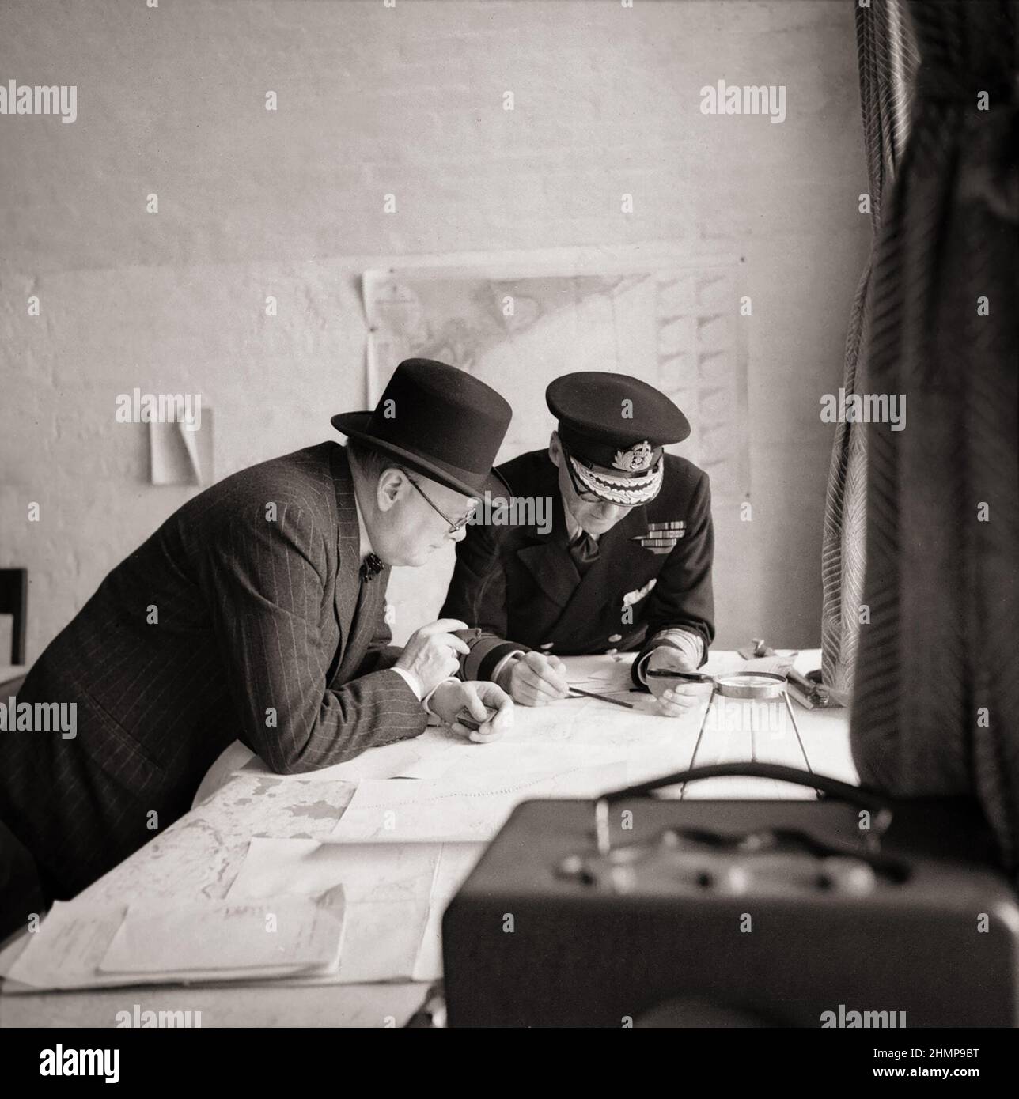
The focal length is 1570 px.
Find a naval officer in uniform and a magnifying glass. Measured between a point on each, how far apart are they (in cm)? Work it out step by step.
Naval officer in uniform: pixel (592, 549), depth ~ 286.8 cm
Magnifying glass: pixel (739, 690), depth ~ 232.1 cm
Gap across the image ~ 28.0 cm
Depth gap = 286.8 - 232.1 = 54.7 cm
Distance = sqrt(gap across the image**2 + depth gap**2) = sqrt(28.0**2 + 54.7**2) = 61.4 cm
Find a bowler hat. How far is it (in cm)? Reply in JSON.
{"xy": [434, 424], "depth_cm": 220.5}
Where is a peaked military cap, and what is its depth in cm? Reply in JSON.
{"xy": [615, 433], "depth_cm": 256.9}
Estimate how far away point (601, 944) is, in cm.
131.4
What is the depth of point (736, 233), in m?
3.663
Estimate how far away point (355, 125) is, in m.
3.775
